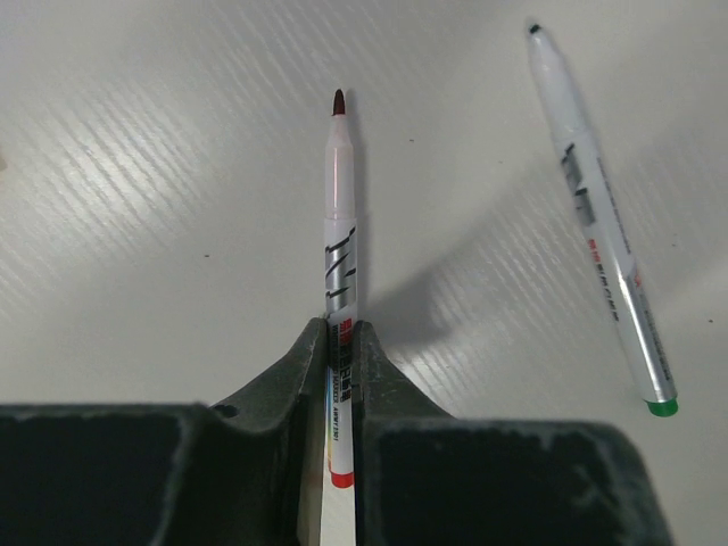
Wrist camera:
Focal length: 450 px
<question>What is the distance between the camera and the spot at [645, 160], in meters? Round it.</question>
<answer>0.13 meters</answer>
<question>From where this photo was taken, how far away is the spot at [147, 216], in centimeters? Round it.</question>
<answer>14 centimeters</answer>
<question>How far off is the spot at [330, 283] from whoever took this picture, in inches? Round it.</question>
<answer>6 inches</answer>
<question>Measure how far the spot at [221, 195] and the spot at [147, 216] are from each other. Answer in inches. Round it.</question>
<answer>1 inch</answer>
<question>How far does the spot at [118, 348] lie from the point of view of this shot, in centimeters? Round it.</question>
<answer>16 centimeters</answer>
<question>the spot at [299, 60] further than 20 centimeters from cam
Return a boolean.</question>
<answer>False</answer>
